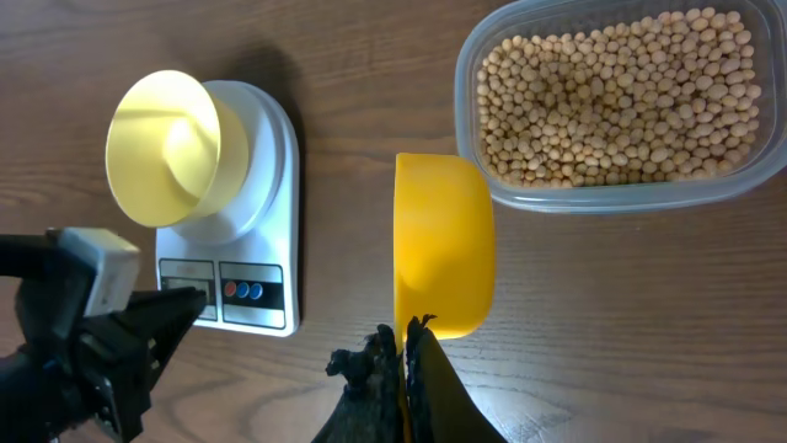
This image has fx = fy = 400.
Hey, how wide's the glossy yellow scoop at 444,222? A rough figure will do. Approximately 3 centimeters.
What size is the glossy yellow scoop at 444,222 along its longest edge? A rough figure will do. About 5 centimeters, I think.
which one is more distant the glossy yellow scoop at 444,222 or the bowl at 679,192 I think the bowl.
